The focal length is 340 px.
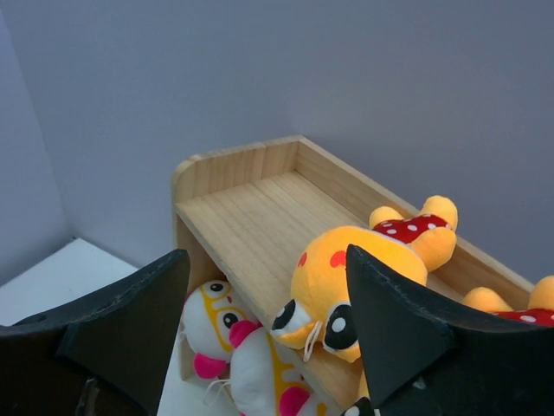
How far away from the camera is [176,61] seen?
529 millimetres

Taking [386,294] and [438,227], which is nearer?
[386,294]

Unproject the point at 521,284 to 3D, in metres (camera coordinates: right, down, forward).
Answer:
(0.218, 0.067, 0.304)

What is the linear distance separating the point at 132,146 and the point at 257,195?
1.157 ft

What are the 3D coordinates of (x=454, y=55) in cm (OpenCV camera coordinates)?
(19.5, -17.2, 37.7)

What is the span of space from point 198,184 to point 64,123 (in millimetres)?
492

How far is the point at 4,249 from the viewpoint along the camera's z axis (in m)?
0.78

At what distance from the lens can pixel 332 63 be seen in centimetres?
43.4

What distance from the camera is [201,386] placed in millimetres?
660

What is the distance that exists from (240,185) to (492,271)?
0.30 m

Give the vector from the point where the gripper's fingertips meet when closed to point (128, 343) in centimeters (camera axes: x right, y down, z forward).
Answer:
(-3.5, 1.6, -5.9)

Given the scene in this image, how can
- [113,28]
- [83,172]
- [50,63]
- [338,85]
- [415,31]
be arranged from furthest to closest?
[83,172] → [50,63] → [113,28] → [338,85] → [415,31]

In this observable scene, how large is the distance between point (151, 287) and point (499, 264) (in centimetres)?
33.5

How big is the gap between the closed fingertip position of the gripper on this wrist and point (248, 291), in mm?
178

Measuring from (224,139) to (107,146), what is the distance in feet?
0.96

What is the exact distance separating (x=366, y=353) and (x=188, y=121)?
1.751 feet

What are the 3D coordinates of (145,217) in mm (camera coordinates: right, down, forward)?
(-295, 17, 757)

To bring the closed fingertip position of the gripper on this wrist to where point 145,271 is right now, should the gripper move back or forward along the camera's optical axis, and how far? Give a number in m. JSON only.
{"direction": "back", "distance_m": 0.038}

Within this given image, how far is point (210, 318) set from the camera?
45.1cm

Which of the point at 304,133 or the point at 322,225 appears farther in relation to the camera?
the point at 304,133

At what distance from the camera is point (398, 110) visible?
0.43m

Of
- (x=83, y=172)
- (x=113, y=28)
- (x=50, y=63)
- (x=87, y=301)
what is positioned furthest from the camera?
(x=83, y=172)

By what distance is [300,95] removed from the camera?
473mm

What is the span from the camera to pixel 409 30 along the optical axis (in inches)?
14.98

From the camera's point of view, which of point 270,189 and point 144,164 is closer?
point 270,189

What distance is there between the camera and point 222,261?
0.34 m

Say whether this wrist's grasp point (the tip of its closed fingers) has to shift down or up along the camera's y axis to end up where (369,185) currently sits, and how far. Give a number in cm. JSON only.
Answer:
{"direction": "up", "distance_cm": 4.9}
